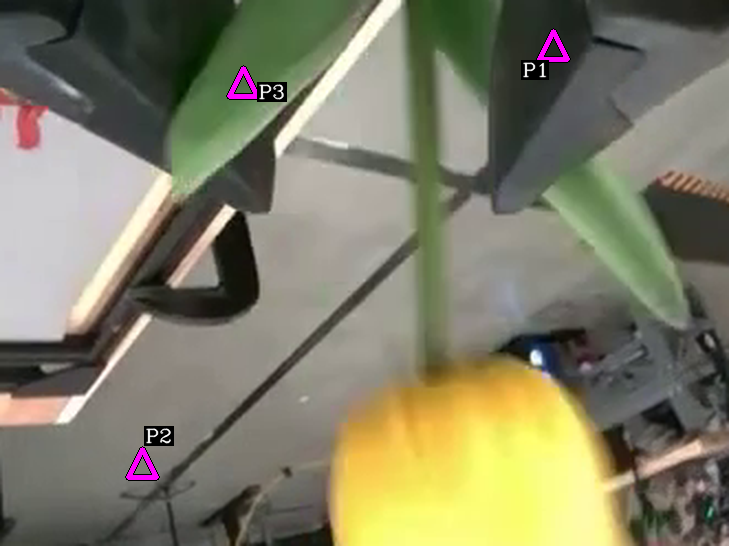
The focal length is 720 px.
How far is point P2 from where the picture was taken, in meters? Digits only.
3.49

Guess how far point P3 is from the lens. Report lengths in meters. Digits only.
0.08

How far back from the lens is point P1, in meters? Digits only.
0.07

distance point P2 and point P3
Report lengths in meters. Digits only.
3.68

